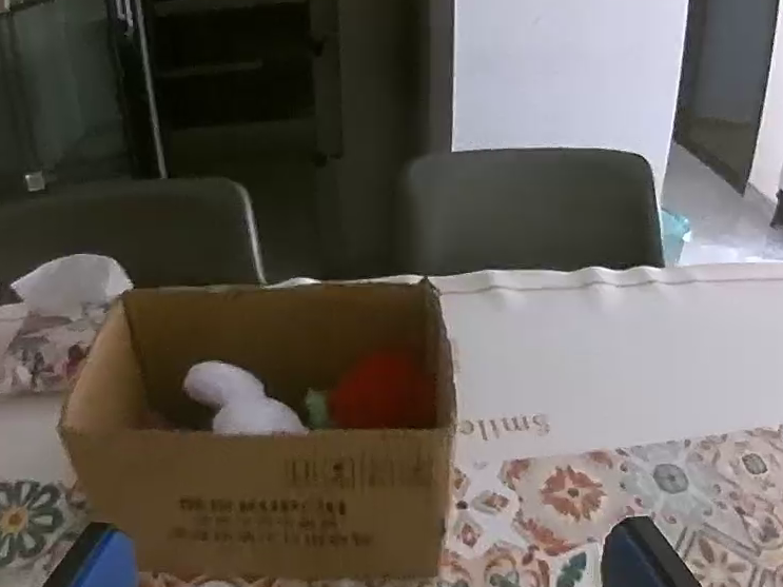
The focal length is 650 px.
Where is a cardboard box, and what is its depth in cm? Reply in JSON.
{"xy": [324, 504], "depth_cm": 37.9}
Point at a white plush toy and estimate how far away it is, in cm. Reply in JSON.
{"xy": [241, 404], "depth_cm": 43.2}
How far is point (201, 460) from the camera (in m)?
0.358
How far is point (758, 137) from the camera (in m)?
2.554
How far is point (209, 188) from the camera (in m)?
0.731
